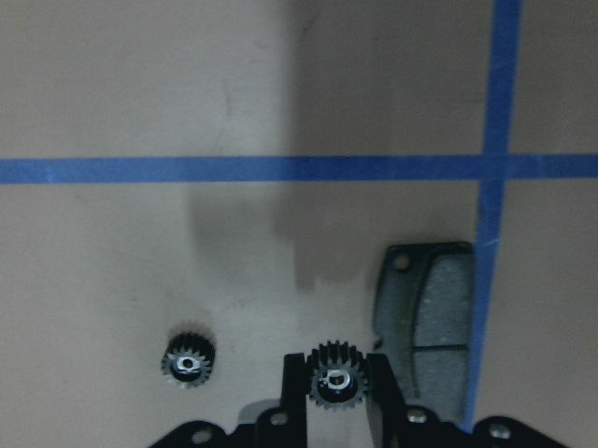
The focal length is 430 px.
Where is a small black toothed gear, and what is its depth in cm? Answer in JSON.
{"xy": [337, 366], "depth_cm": 14.4}
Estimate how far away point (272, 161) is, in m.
0.169
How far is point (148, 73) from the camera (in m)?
0.157
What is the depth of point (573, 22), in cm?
15.6
